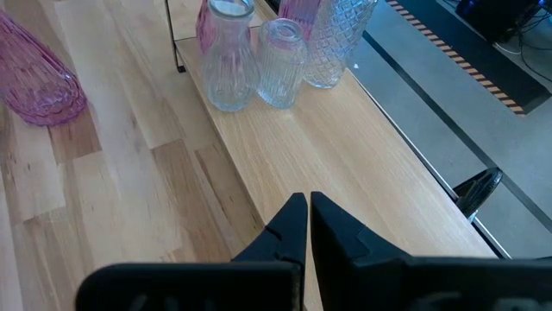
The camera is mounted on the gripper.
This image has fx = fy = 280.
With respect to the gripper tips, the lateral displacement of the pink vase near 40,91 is 10 inches left.
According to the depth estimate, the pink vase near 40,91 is 11 inches from the camera.
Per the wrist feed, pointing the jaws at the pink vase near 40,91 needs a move up.
